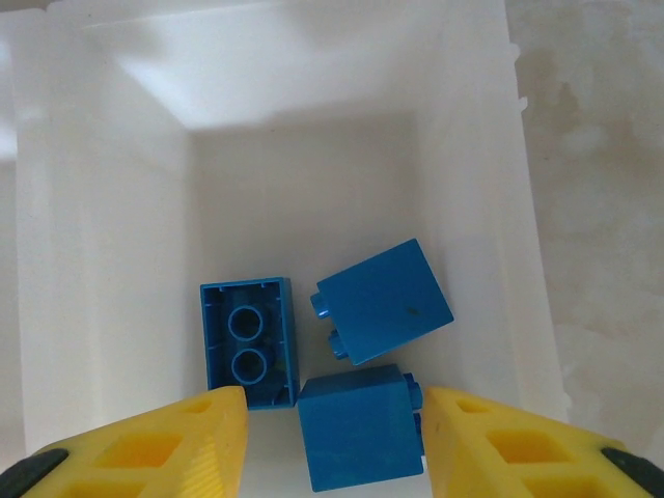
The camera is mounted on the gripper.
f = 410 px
Which half of the frame is the better place to drop a tool that must not touch the part of the white bin at (209, 140), left or right? Right
If a hand at the photo's centre reaches for the white bin at (209, 140), does it go right or left? Left
